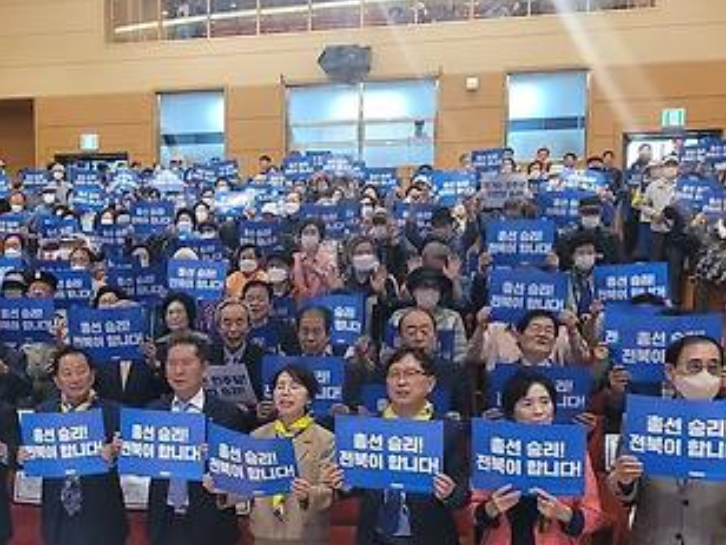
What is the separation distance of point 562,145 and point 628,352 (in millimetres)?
11847

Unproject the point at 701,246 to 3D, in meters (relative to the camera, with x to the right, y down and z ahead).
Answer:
(2.22, -0.14, 7.39)

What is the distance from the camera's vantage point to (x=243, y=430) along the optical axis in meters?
3.45

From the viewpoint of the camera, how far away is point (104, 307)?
14.3ft

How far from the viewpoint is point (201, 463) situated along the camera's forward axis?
3.25m

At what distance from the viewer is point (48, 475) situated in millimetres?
3290

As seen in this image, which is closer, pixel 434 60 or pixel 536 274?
pixel 536 274

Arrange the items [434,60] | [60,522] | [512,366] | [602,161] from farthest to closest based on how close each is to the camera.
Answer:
[434,60]
[602,161]
[512,366]
[60,522]

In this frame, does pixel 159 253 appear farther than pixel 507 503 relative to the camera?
Yes

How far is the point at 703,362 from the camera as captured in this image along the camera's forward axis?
3.04m

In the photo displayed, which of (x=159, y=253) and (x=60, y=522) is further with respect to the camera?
(x=159, y=253)

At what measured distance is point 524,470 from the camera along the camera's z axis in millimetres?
2911

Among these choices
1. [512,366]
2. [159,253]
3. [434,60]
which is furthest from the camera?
[434,60]

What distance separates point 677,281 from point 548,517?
4891 millimetres

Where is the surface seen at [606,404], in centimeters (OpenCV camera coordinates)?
(94, 53, 420)

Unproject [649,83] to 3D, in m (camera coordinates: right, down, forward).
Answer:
(3.80, -2.49, 15.18)

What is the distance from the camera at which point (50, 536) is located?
346cm

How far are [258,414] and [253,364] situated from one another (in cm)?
69

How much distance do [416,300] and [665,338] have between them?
1.31 m

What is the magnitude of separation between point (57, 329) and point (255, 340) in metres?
0.96

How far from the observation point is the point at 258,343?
448 cm

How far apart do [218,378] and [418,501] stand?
1389 mm

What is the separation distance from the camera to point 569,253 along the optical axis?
20.2 feet
